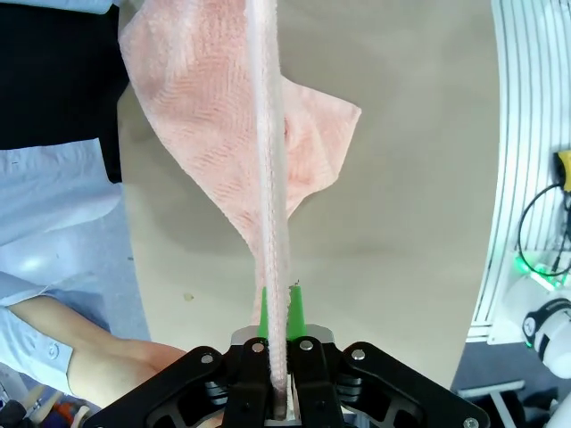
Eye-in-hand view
1. point 385,275 or the towel seen at 215,117 nearer to camera
A. the towel seen at 215,117
B. point 385,275
A.
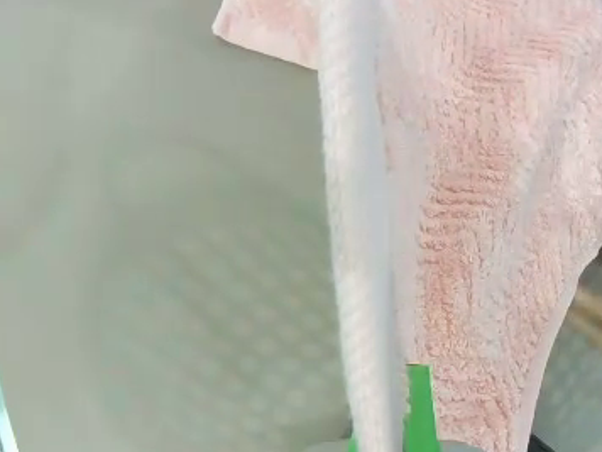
2. point 291,90 or the towel seen at 492,105 nearer to camera
A. point 291,90
B. the towel seen at 492,105
B.
